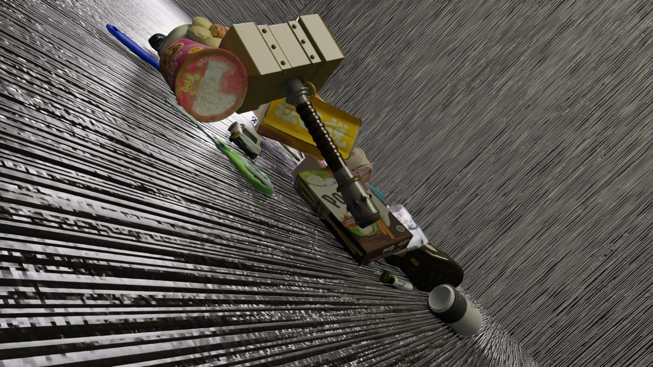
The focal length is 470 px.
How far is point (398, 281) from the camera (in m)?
0.783
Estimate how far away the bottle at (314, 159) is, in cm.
112.8
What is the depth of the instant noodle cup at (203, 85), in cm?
62.7
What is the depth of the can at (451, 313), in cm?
90.7
